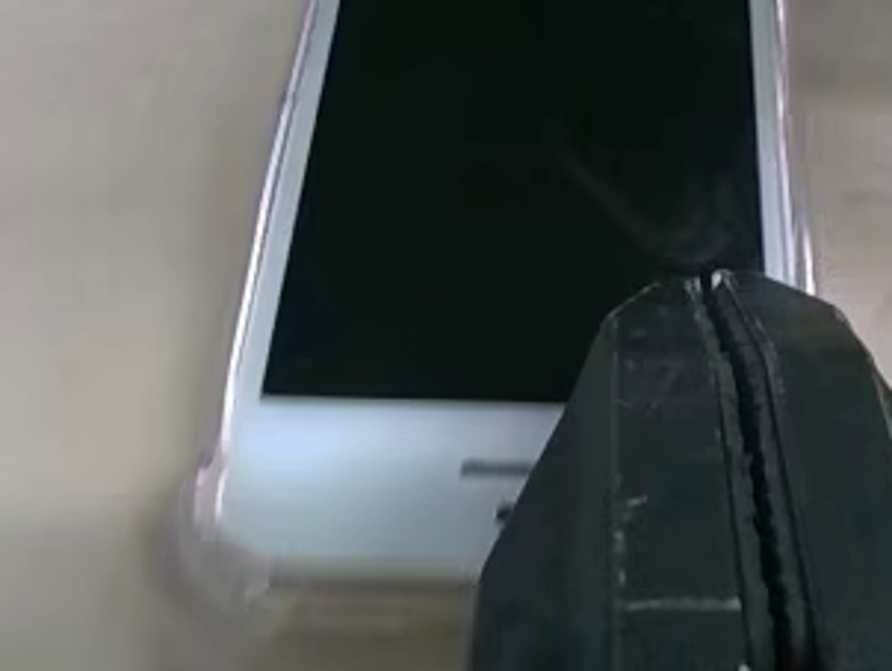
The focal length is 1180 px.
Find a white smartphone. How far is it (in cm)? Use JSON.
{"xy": [536, 122], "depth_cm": 13.5}
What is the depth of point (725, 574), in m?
0.061
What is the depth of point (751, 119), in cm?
13.6
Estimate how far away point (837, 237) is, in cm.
13.2
